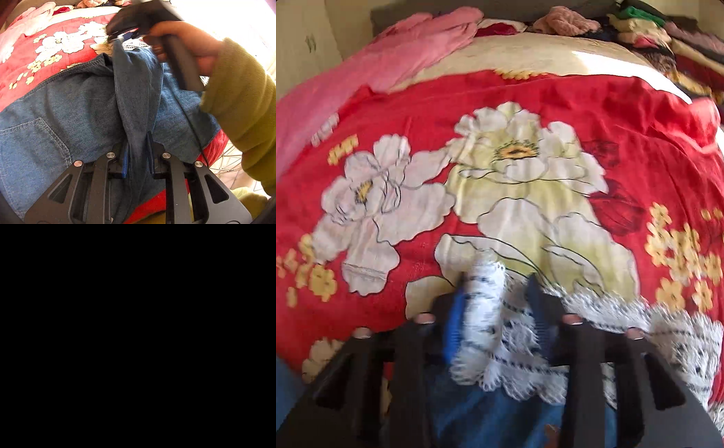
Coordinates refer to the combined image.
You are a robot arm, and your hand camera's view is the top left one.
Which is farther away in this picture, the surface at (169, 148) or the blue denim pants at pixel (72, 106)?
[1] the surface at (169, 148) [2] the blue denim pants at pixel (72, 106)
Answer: 1
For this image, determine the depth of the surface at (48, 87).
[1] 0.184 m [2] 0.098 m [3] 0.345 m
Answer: 2
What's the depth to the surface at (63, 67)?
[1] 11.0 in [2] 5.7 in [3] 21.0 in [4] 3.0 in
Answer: 2
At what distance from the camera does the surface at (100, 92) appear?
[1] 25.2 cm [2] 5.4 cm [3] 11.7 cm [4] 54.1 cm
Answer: 3
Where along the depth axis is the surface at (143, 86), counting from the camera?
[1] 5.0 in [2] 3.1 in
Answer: 1
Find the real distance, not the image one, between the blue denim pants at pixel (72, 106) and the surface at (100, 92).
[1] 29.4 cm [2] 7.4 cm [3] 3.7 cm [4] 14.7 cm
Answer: 3
